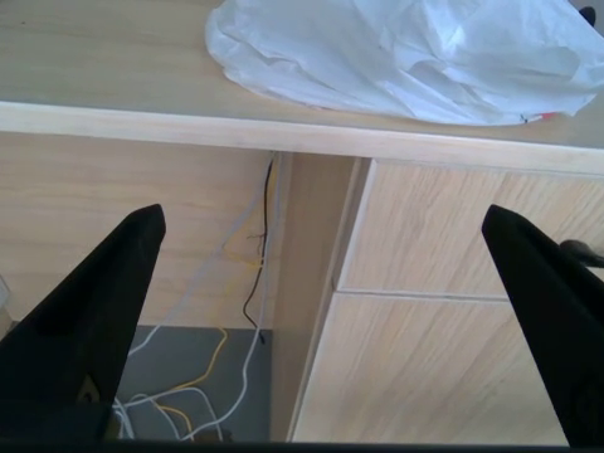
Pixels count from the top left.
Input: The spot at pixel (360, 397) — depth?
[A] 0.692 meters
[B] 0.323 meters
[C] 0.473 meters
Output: C
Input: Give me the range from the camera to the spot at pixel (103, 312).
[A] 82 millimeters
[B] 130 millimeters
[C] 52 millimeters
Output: A
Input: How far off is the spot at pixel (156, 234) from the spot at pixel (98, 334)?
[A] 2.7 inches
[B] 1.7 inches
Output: B
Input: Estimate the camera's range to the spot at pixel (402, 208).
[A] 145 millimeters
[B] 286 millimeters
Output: B
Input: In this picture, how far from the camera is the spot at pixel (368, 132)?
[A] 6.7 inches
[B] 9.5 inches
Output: B
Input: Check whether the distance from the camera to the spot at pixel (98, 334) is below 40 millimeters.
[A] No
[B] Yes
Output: A
